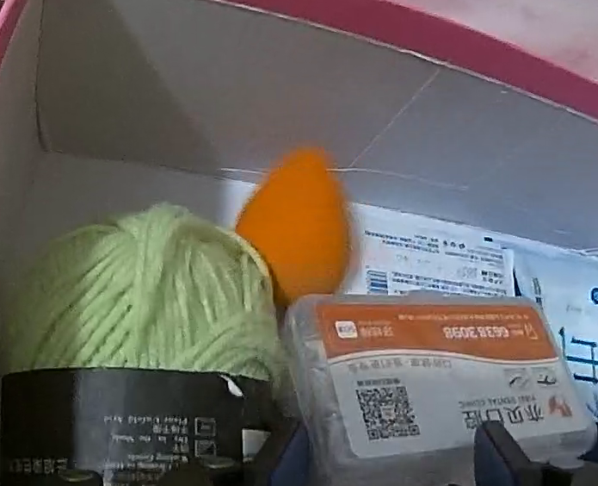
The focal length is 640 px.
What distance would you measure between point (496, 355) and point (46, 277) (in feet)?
0.42

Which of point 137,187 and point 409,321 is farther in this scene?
point 137,187

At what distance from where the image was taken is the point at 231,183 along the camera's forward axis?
0.796 feet

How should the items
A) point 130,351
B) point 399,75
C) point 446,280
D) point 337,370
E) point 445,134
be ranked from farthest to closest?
point 446,280
point 445,134
point 399,75
point 337,370
point 130,351

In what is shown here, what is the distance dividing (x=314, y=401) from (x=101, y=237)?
0.07m

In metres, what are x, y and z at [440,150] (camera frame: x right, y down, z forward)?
(0.049, -0.033, 0.223)

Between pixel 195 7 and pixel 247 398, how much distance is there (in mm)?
101

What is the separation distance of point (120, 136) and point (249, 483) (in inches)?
5.76

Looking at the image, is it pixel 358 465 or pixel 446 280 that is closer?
pixel 358 465

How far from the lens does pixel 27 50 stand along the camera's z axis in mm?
150

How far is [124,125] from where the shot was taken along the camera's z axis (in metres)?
0.21

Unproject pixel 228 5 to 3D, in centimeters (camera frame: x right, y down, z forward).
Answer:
(-2.0, -6.3, 16.3)

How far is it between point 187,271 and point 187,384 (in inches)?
1.04

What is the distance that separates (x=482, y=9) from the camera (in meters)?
0.21

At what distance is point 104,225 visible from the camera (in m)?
0.16

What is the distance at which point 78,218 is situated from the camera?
0.22 metres

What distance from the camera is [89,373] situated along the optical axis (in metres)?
0.13

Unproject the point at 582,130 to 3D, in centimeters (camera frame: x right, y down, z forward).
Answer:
(9.9, -4.1, 20.9)

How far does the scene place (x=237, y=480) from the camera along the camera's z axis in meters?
0.10

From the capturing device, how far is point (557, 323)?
0.26 m

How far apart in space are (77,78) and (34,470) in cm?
11.5

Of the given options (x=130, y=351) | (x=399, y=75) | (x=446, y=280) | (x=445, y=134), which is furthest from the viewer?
(x=446, y=280)
